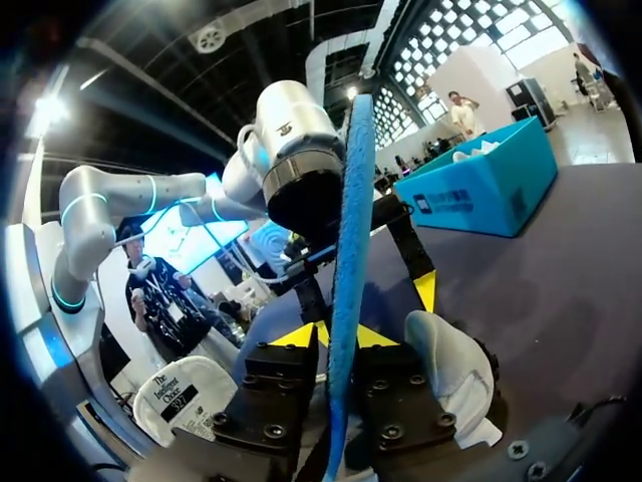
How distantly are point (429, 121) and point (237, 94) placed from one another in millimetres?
6081

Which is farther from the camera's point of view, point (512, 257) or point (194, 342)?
point (194, 342)

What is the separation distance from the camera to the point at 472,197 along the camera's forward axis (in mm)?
303

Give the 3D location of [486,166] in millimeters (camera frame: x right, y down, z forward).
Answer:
(221, -118, 235)

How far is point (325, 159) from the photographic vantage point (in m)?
0.15

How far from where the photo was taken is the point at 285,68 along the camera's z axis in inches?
157.83

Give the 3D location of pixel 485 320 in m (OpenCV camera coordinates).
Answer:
(0.168, 0.083, 0.183)

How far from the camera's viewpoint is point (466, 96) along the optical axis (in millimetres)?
3472

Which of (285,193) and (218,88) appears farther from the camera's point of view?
(218,88)

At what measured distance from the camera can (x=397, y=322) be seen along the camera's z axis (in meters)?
0.28

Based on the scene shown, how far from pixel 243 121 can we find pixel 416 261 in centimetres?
684.2

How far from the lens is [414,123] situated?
6.24m

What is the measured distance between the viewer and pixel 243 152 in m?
0.26

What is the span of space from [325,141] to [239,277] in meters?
4.56

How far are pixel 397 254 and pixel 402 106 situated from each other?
313.05 inches

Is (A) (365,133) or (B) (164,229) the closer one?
(A) (365,133)

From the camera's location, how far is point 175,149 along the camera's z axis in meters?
3.90
